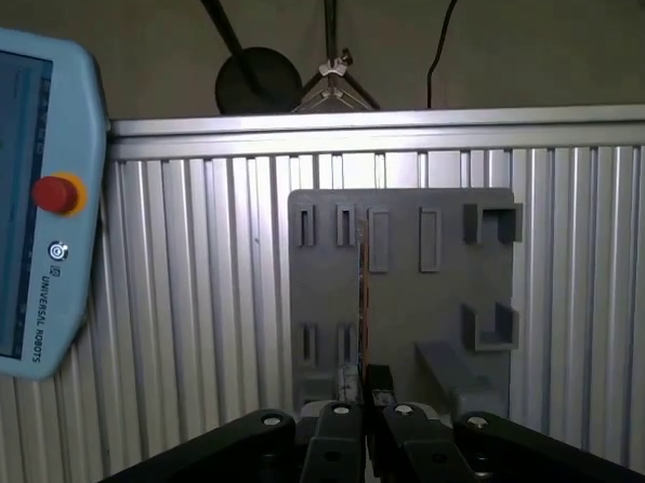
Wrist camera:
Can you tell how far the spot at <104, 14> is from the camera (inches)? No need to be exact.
50in
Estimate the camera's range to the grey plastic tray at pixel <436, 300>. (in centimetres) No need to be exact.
39cm
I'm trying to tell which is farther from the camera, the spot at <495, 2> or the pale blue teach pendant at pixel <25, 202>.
The spot at <495, 2>
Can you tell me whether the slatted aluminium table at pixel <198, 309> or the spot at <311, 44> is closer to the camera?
The slatted aluminium table at pixel <198, 309>
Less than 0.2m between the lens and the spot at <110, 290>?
Nope
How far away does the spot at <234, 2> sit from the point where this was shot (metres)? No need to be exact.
1.23m
